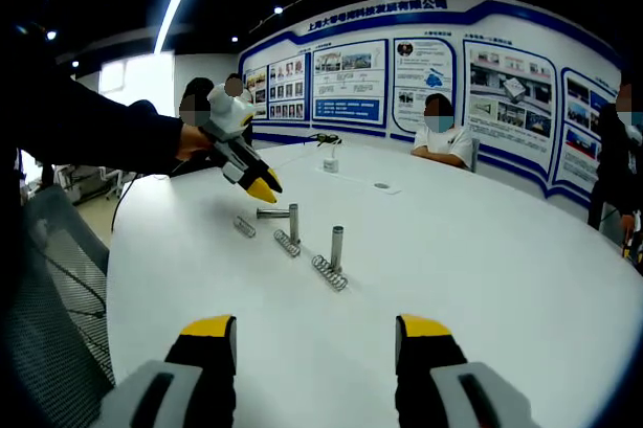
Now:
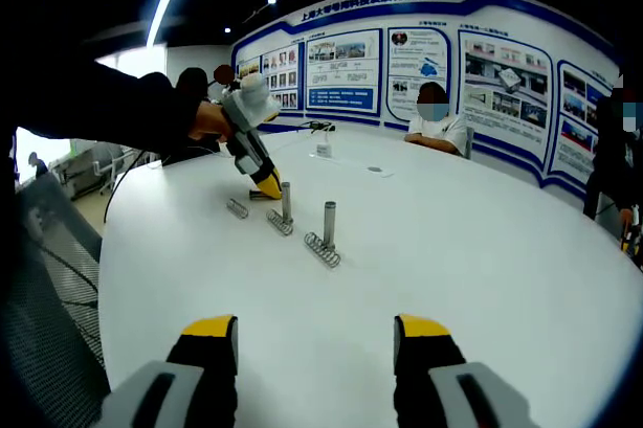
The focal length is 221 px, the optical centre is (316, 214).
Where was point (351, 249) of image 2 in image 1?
[358, 271]
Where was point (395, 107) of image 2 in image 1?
[401, 118]
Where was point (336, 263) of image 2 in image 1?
[343, 286]
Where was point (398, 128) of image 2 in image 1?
[404, 139]
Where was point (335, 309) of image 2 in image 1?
[341, 331]
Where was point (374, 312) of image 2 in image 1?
[378, 334]
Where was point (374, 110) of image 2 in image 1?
[380, 121]
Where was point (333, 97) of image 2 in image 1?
[339, 108]
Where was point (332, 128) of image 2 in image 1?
[339, 141]
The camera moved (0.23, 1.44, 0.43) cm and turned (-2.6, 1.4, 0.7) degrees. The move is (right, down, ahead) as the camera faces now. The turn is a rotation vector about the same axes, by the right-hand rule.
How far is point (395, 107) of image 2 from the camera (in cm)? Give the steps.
Match in image 1: (401, 118)
Lens distortion: too large to triangulate
Depth by eye ~ 200.1 cm
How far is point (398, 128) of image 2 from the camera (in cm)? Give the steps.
Match in image 1: (404, 139)
Lens distortion: too large to triangulate
Depth by eye ~ 208.3 cm
